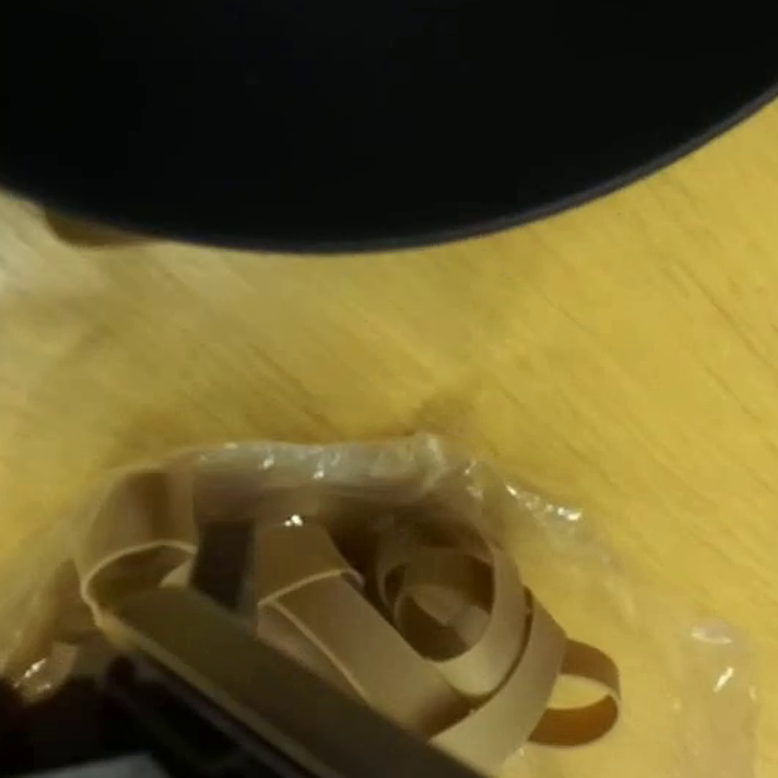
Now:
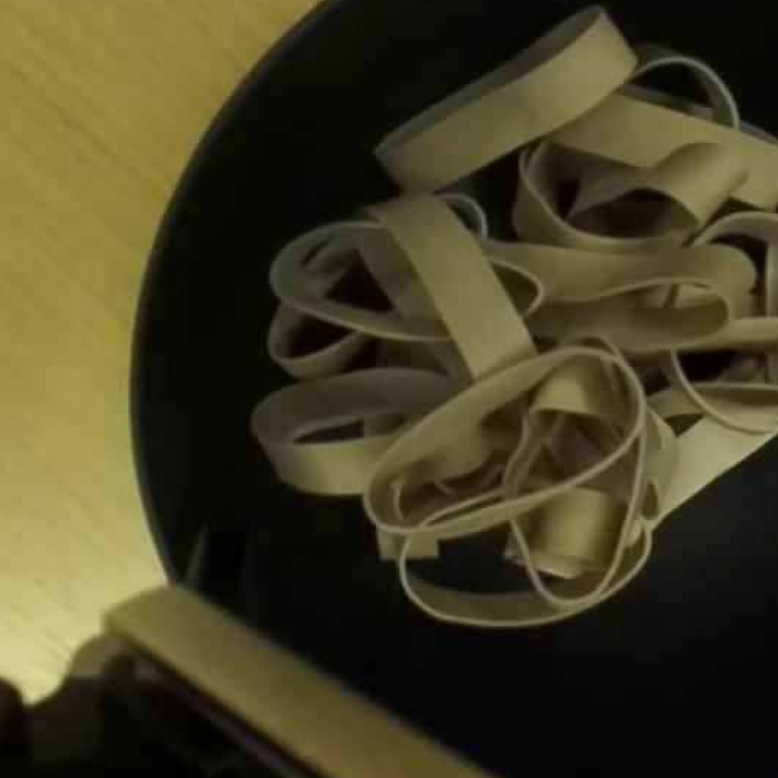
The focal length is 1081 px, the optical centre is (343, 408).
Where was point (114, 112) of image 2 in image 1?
out of view
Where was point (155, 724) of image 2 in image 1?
on the gripper
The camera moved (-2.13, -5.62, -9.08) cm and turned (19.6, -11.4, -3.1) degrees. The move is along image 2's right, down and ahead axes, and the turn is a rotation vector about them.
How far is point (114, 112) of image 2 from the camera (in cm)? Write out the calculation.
Same point in image 1: out of view, so can't triangulate
Depth by eye: about 23.2 cm
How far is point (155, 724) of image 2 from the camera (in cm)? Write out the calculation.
Same point in image 1: it moves with the camera, so can't triangulate
Depth by eye: about 10.4 cm
